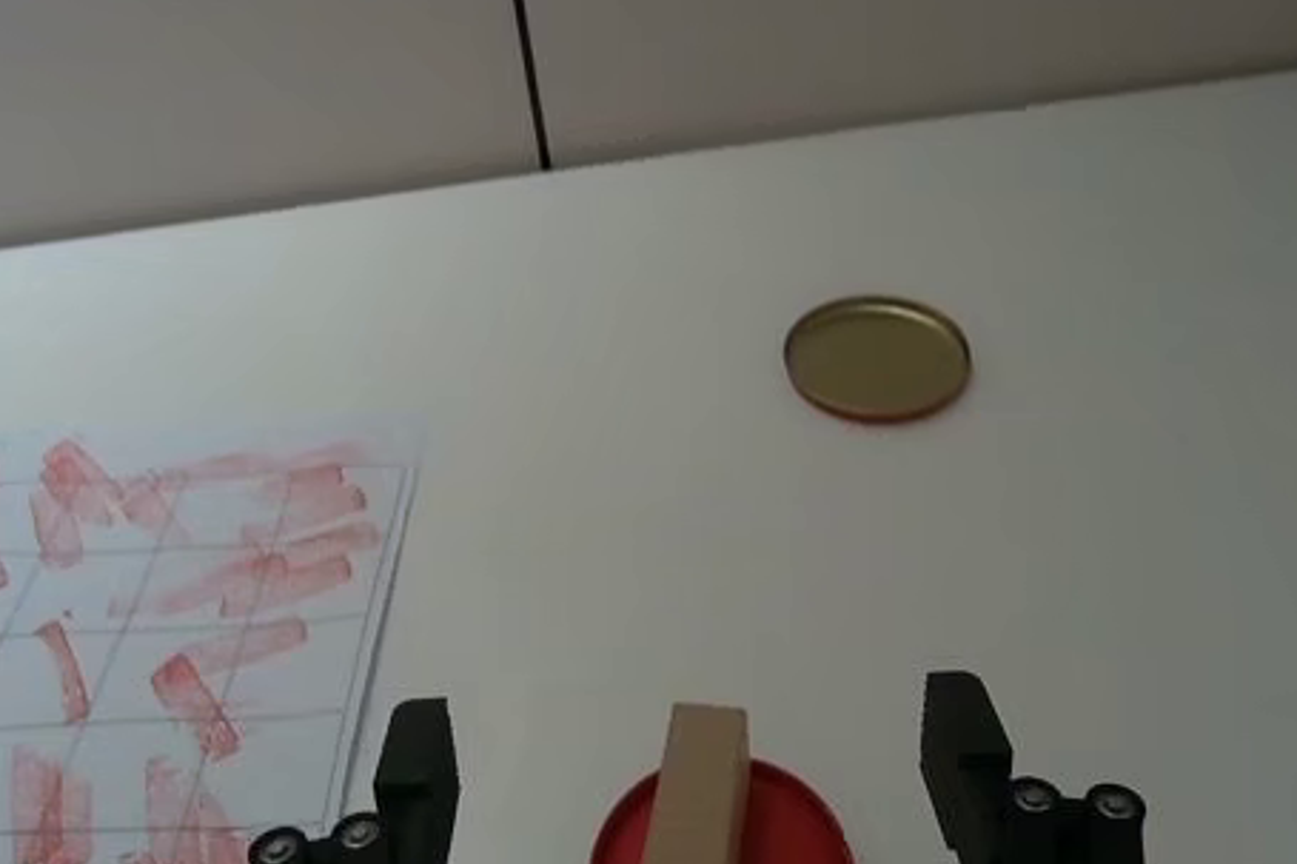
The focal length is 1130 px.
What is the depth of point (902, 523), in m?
0.353
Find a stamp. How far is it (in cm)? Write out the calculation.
Location: (696, 816)
Edge pixels: (651, 819), (741, 831)
Size in pixels = √((741 − 651)² + (831 − 819)²) = 91 px
True size ≈ 2.0 cm
Distance = focal length × true size / size in pixels = 1130 × 2.0 / 91 = 24.8 cm
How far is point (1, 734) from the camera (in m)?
0.322
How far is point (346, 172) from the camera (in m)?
0.515
